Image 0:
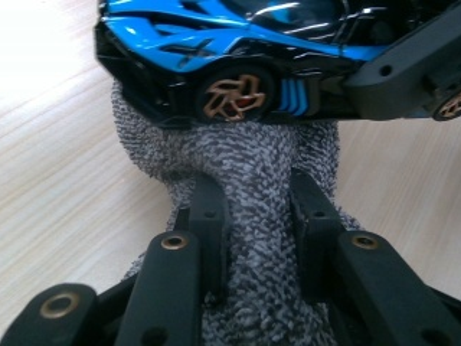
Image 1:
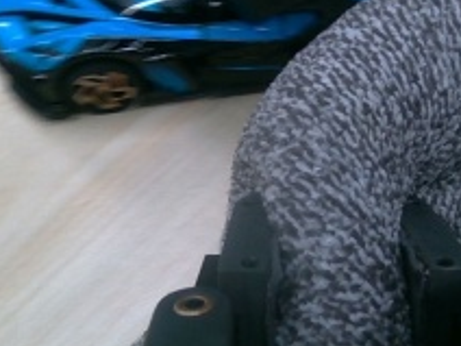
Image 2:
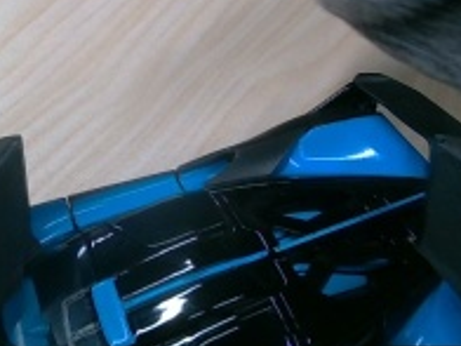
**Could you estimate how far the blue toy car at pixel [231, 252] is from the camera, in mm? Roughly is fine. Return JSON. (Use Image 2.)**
{"value_mm": 85}

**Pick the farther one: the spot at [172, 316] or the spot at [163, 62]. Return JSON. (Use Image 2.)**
{"value": "spot at [163, 62]"}

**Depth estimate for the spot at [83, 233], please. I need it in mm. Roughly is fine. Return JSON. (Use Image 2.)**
{"value_mm": 87}

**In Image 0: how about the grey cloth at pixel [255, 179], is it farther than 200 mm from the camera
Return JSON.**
{"value": false}

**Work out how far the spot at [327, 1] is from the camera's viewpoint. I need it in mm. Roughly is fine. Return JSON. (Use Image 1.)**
{"value_mm": 147}

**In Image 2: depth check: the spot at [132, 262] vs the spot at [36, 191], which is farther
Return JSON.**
{"value": "spot at [36, 191]"}

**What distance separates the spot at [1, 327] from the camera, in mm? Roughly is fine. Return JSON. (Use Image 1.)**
{"value_mm": 122}

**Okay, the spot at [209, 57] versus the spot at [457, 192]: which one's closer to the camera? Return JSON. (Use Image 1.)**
{"value": "spot at [457, 192]"}

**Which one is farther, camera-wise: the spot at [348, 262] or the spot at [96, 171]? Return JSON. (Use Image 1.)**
{"value": "spot at [96, 171]"}

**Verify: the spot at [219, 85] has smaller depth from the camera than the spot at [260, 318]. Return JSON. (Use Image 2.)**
{"value": false}

